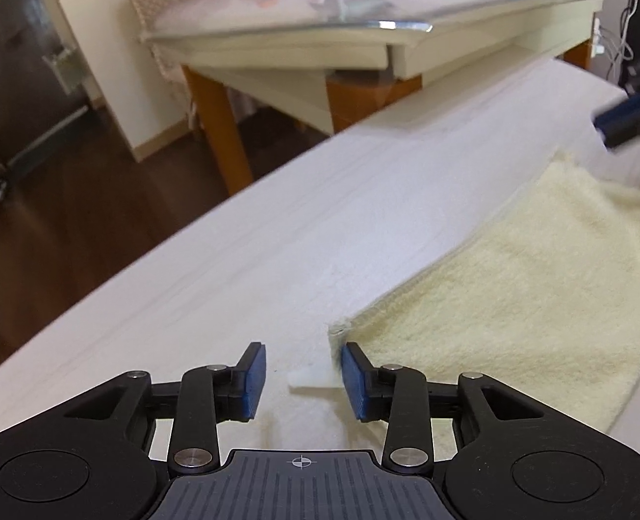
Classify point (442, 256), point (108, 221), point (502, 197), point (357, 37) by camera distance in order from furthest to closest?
point (108, 221)
point (357, 37)
point (502, 197)
point (442, 256)

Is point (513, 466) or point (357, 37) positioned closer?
point (513, 466)

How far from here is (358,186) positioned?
292mm

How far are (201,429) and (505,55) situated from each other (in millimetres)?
571

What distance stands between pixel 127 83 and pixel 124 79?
0.026 meters

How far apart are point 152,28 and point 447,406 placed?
75.2 centimetres

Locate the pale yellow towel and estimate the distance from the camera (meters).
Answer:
(545,282), 0.198 meters

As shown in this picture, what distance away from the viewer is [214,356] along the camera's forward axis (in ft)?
0.706

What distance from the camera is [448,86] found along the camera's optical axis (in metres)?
0.382

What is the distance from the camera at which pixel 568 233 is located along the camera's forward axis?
216 millimetres

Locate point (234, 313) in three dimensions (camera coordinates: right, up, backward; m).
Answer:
(-0.056, -0.035, -0.234)

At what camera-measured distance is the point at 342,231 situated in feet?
0.867

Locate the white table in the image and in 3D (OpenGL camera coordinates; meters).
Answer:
(250, 258), at (-0.050, 0.001, -0.262)

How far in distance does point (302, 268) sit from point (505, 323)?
136 mm

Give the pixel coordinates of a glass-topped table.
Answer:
[373, 32]

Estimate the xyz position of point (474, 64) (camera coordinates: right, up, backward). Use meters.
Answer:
(0.213, 0.263, -0.414)

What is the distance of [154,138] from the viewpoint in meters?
1.646

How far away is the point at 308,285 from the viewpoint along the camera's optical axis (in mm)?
238

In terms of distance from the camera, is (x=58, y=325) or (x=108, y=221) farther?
(x=108, y=221)

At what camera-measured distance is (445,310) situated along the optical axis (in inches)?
7.88
